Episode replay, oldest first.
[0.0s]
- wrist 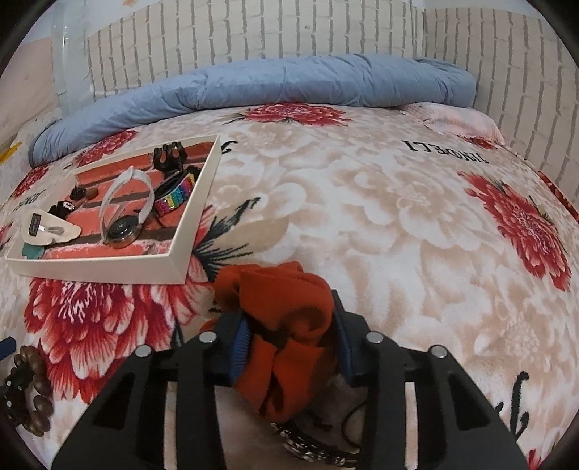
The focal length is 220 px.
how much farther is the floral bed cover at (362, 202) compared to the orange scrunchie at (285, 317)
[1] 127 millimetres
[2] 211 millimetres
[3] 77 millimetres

1

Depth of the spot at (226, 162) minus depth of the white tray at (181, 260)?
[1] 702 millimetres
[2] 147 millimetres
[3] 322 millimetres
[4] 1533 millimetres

2

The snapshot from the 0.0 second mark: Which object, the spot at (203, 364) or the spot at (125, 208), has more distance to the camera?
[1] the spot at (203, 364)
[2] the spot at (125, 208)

2

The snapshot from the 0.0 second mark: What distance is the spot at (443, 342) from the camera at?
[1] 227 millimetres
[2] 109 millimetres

2

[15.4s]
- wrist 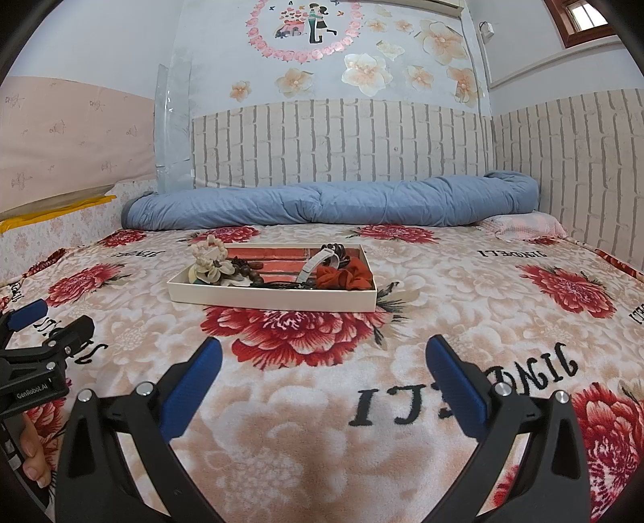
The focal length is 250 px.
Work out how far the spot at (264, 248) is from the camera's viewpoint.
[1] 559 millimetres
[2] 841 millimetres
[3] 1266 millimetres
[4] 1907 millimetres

1

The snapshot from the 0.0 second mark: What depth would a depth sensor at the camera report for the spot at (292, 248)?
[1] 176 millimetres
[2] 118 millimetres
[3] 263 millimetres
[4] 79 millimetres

1

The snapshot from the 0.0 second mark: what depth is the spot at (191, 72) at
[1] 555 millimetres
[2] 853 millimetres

1

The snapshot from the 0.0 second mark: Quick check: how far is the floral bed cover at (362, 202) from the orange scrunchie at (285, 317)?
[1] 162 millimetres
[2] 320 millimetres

1

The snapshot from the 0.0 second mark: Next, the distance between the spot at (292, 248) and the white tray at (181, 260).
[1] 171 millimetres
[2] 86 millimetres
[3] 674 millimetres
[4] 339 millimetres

2

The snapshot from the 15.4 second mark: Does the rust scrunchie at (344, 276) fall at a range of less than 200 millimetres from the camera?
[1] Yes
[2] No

2

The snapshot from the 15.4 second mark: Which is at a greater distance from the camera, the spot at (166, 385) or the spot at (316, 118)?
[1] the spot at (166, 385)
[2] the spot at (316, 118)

2

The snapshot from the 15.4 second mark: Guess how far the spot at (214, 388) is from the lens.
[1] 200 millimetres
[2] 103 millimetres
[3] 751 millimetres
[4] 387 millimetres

1

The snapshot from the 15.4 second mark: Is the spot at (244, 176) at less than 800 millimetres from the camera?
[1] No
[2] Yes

1

